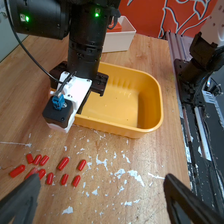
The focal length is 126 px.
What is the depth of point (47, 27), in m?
0.157
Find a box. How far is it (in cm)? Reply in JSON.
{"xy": [159, 101], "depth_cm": 28.2}
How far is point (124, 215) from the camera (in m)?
0.219
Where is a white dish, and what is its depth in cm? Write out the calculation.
Pixel: (120, 38)
Endpoints: (112, 51), (127, 19)
Span in pixels = √((127 - 112)² + (51 - 19)²) = 35 px
Actual span ≈ 13.3 cm
Distance from the camera = focal length · actual span / span in pixels = 126 · 13.3 / 35 = 47.9 cm
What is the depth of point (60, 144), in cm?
27.3
